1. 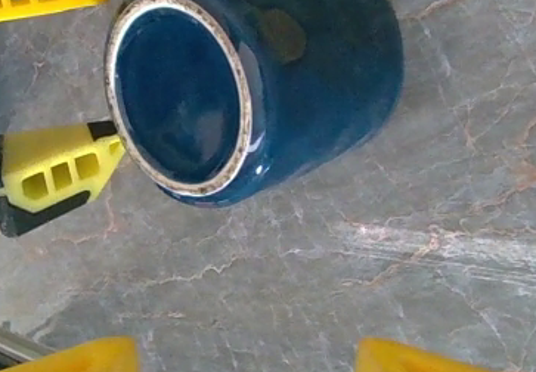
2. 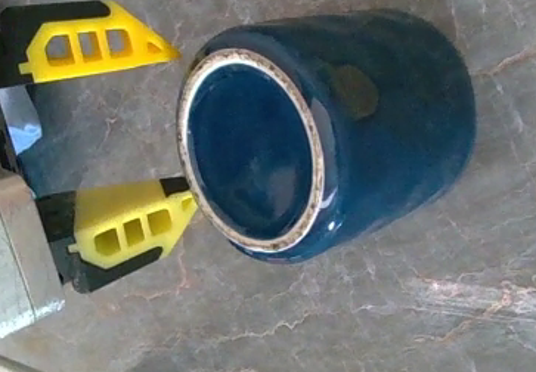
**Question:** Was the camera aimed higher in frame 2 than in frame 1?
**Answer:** yes

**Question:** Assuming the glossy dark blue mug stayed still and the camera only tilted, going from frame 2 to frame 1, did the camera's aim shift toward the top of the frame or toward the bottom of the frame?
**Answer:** toward the bottom of the frame

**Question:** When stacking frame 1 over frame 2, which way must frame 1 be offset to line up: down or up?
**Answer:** down

